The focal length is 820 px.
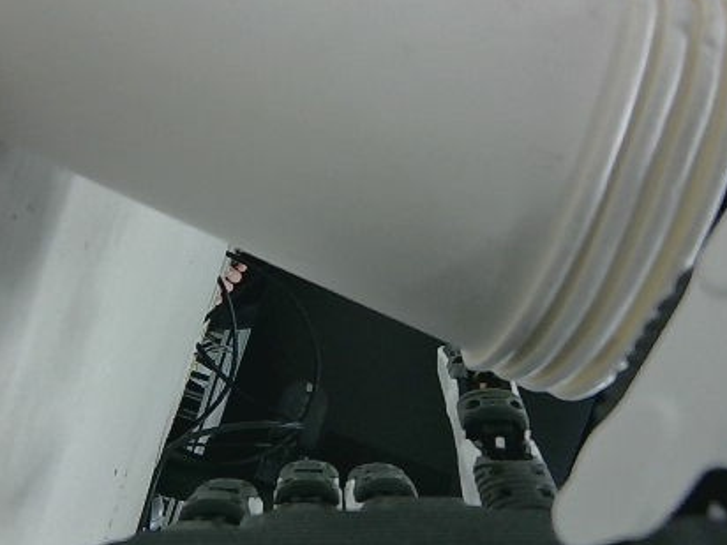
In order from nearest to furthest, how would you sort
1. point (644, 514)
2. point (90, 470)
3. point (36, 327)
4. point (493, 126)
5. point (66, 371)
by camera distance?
point (644, 514) → point (493, 126) → point (36, 327) → point (66, 371) → point (90, 470)

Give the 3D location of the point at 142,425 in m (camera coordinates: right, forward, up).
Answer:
(-0.122, 0.444, -0.085)

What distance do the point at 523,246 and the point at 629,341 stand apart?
0.03 m

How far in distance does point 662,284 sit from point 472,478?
0.07 m

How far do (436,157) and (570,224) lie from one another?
2.4 centimetres

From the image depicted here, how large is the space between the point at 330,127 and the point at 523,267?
3.9cm

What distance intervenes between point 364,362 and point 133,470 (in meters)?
0.32

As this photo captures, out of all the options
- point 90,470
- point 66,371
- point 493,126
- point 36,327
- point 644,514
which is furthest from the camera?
point 90,470

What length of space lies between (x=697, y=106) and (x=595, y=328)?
3.9 centimetres

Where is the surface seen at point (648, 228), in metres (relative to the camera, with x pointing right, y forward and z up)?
(0.044, 0.130, 0.007)

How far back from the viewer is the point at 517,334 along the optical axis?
0.14m

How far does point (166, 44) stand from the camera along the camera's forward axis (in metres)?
0.13

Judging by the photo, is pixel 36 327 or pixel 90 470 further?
pixel 90 470

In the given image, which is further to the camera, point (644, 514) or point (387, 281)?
point (387, 281)

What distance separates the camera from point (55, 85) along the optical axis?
0.456ft

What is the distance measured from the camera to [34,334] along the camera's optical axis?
0.721 ft

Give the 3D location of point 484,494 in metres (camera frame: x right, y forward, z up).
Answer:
(0.026, 0.176, -0.048)

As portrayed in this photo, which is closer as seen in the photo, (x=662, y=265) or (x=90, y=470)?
(x=662, y=265)

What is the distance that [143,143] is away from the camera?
14.2cm

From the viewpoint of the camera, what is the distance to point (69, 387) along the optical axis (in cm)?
27.1

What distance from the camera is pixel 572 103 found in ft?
0.42

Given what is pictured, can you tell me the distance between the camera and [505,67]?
0.424 ft

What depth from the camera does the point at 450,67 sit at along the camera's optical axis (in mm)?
130
